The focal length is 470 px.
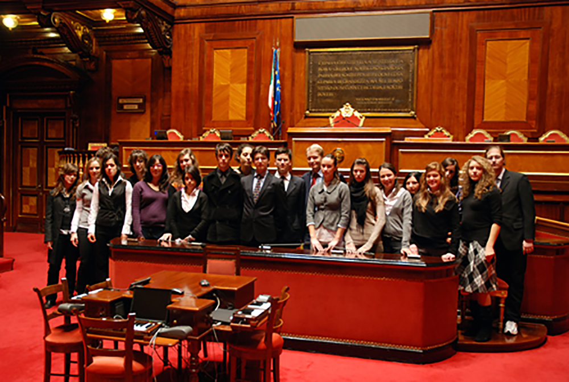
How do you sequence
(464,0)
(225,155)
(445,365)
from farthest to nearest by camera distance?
(464,0) → (225,155) → (445,365)

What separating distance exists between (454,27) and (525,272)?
4.64 m

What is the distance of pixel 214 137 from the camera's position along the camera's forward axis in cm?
745

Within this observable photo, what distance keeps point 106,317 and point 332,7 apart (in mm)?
6819

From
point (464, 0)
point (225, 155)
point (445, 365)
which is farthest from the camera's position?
point (464, 0)

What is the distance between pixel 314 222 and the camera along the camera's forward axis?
4035 mm

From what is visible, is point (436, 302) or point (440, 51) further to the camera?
point (440, 51)

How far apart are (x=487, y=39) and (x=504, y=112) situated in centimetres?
120

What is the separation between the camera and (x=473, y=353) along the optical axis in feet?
12.1

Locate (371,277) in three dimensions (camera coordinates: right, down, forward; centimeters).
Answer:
(65, 65, 352)

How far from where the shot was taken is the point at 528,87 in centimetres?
734

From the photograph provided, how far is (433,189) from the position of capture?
3.83 metres

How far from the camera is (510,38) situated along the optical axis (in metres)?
7.36

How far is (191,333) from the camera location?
236 cm

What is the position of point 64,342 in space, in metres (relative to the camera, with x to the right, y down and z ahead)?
(-1.26, 0.86, 2.66)

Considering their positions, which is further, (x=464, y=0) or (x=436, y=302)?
(x=464, y=0)

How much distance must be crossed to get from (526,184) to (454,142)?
2135mm

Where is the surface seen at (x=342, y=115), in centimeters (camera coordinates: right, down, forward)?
(92, -118, 733)

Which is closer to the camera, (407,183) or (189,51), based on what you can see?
(407,183)

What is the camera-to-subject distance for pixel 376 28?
778cm

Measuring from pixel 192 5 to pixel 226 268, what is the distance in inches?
259

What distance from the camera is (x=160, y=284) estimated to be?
9.55 ft

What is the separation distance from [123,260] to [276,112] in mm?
4450
